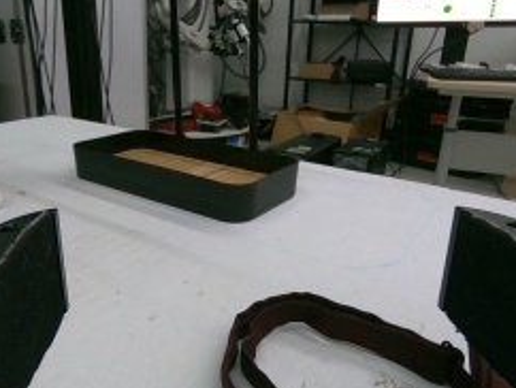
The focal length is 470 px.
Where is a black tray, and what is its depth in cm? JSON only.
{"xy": [250, 184], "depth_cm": 33.0}
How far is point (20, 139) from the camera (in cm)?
58.7
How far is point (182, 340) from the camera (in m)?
0.213
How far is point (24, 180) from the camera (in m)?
0.433
